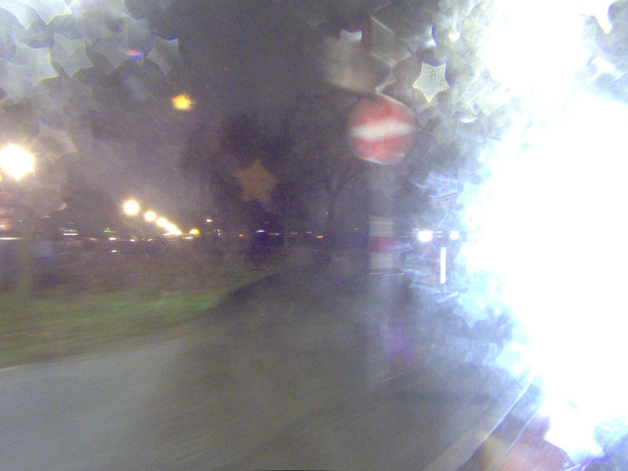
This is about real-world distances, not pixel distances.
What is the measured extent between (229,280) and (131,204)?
32.2 m

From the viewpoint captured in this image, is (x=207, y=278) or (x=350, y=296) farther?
(x=207, y=278)

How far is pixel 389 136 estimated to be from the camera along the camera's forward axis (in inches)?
146

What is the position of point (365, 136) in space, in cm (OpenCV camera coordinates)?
(52, -96, 398)

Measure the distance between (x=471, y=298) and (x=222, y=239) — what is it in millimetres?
25986

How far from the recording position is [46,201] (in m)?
66.5

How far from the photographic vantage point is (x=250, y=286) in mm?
10892

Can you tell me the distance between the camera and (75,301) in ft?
25.0

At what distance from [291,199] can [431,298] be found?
1711 cm

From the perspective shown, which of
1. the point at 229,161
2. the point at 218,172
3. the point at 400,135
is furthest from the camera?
the point at 229,161

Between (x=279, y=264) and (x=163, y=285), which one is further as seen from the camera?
(x=279, y=264)

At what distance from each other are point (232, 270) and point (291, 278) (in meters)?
2.55

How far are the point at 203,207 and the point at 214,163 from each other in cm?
469

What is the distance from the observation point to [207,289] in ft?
32.5

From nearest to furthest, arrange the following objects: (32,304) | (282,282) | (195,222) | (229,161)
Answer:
(32,304) → (282,282) → (229,161) → (195,222)

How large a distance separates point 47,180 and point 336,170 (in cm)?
5603

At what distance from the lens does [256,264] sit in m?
17.9

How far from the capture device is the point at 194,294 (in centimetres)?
895

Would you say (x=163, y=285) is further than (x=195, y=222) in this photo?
No

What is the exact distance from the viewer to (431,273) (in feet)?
33.6

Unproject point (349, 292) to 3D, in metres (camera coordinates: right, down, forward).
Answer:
(0.90, 1.42, 10.18)

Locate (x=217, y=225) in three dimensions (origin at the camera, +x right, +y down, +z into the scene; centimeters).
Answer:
(-825, -81, 3299)

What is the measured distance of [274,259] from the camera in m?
21.3
